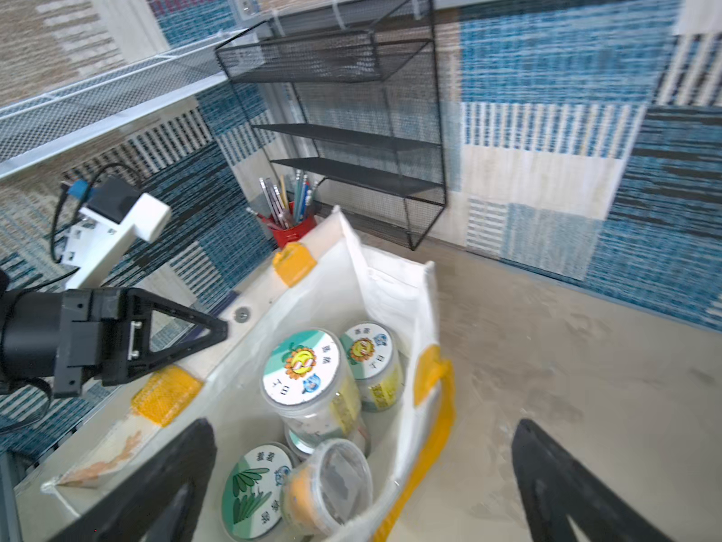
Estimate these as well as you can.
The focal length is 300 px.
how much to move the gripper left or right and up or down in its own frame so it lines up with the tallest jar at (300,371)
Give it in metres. Aligning the claw with the tallest jar at (300,371) in the gripper's own frame takes 0.062 m to the left and 0.122 m down.
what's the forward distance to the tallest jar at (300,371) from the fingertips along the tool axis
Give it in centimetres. The tallest jar at (300,371): 15.5 cm.
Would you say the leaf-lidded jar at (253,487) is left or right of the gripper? Left, as far as I can tell.
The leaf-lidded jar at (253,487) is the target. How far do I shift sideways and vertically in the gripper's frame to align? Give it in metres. The gripper should go 0.112 m to the left and 0.235 m down.
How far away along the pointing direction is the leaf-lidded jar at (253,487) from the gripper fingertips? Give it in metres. I'd say 0.120 m.
